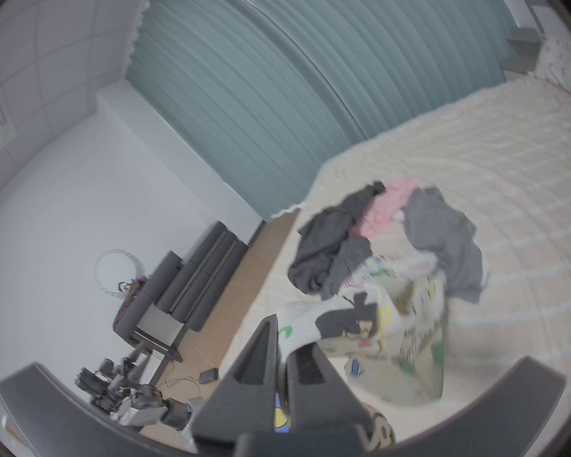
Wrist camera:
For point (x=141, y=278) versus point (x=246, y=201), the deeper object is point (x=246, y=201).
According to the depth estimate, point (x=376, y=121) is 1.15 m from the camera.
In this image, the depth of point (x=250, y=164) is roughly 1.92 m.
